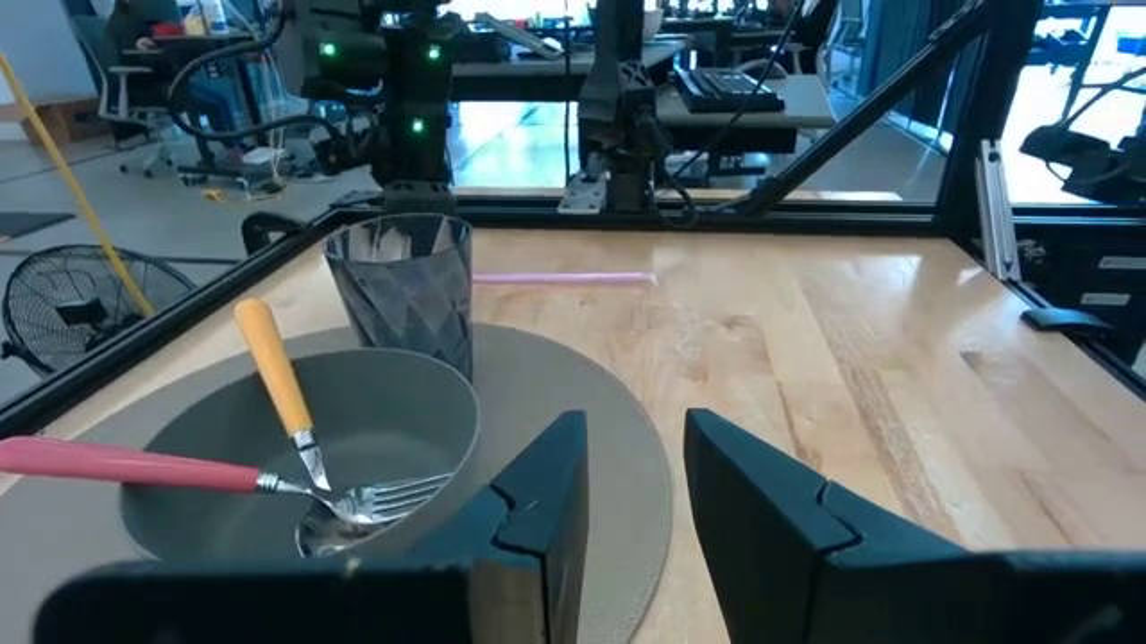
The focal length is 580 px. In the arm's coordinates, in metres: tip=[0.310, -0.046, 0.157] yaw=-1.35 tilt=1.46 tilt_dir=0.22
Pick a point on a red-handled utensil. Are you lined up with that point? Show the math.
Red-handled utensil: pixel (124, 464)
Spot straight below the gripper: below the picture
Offset right in the picture ≈ -0.211 m
Offset up in the picture ≈ 0.111 m
Picture right, in the arm's axes = (cos(yaw), sin(yaw)) = (cos(-1.35), sin(-1.35)) = (0.219, -0.976)
Picture up, in the arm's axes = (-sin(yaw), cos(yaw)) = (0.976, 0.219)
Move = offset right · picture right + offset up · picture up = -0.211 · (0.219, -0.976) + 0.111 · (0.976, 0.219) = (0.062, 0.230) m
Goal = tip + move = (0.310, -0.046) + (0.062, 0.230) = (0.372, 0.184) m
Distance to move = √(0.062² + 0.230²) = 0.238 m
Lined up (within 0.02 m)? 0.238 ≥ 0.02, so no
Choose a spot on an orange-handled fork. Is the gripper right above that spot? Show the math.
Orange-handled fork: pixel (271, 365)
Spot straight below the gripper: below the picture
Offset right in the picture ≈ -0.187 m
Offset up in the picture ≈ 0.199 m
Picture right, in the arm's axes = (cos(yaw), sin(yaw)) = (cos(-1.35), sin(-1.35)) = (0.219, -0.976)
Picture up, in the arm's axes = (-sin(yaw), cos(yaw)) = (0.976, 0.219)
Move = offset right · picture right + offset up · picture up = -0.187 · (0.219, -0.976) + 0.199 · (0.976, 0.219) = (0.153, 0.226) m
Goal = tip + move = (0.310, -0.046) + (0.153, 0.226) = (0.463, 0.180) m
Distance to move = √(0.153² + 0.226²) = 0.273 m
Lined up (within 0.02 m)? 0.273 ≥ 0.02, so no
